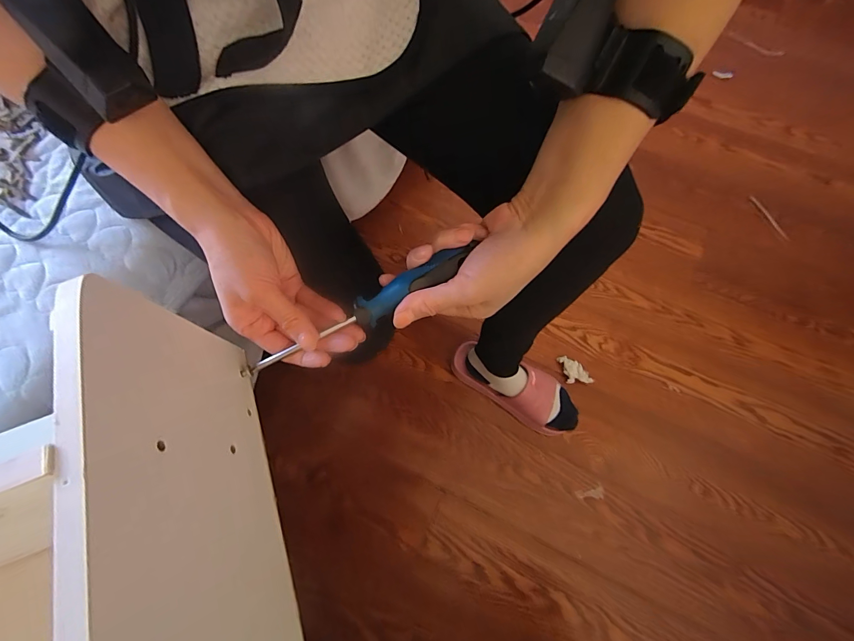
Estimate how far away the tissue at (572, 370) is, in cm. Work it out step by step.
Edge pixels: (556, 359), (594, 381)
Actual span ≈ 8.5 cm
Span in the image = √((594 − 556)² + (381 − 359)²) = 44 px
Focal length ≈ 370 px
Depth = focal length × actual span ÷ span in the image = 370 × 8.5 ÷ 44 = 71.5 cm
